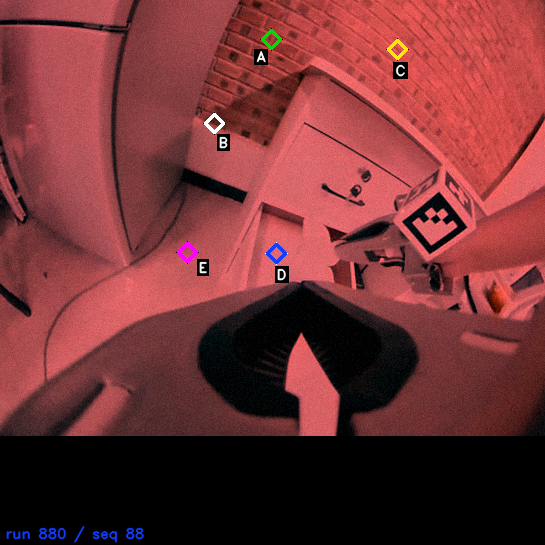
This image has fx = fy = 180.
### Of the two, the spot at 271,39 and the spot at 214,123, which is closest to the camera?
spot at 271,39

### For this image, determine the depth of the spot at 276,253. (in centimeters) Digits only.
52.2

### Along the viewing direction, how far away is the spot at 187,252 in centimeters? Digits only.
74.1

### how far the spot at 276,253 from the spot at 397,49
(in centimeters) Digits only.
97.1

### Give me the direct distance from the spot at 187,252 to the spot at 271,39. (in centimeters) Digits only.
93.5

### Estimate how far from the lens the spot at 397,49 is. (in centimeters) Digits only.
45.5

